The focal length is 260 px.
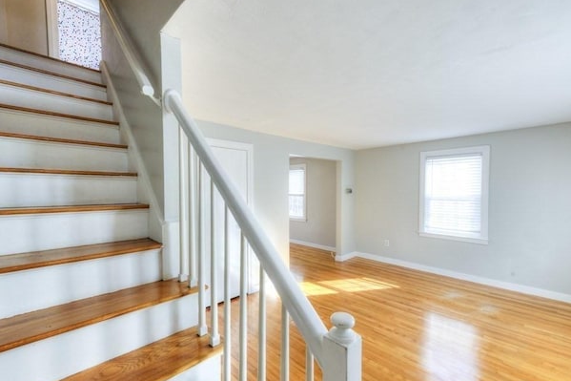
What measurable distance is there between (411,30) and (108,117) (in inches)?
83.2

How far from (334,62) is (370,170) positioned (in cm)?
382

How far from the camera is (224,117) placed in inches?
121

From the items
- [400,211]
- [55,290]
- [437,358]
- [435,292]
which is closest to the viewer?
[55,290]

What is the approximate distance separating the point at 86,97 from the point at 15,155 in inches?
29.2

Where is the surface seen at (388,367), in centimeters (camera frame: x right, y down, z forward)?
(84, 144, 206)

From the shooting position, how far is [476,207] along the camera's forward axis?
390 centimetres

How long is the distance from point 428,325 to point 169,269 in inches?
108

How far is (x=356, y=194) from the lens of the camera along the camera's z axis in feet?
17.9

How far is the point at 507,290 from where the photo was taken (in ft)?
11.6

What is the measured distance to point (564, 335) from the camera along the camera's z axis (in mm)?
2485

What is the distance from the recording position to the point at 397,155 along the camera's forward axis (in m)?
4.80

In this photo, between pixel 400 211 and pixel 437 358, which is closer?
pixel 437 358

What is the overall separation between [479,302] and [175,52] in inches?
165

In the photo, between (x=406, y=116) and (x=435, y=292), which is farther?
(x=435, y=292)

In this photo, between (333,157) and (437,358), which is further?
(333,157)

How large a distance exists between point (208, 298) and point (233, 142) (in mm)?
1920

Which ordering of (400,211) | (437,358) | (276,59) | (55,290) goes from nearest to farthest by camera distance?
(55,290) < (276,59) < (437,358) < (400,211)

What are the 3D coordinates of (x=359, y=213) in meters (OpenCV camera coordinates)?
(1.58, 0.49, 5.40)

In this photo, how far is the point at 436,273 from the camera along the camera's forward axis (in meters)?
4.27

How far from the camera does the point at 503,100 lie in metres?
2.40

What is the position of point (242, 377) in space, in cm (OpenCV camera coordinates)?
(-15, 66, 90)

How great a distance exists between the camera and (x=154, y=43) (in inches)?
55.4
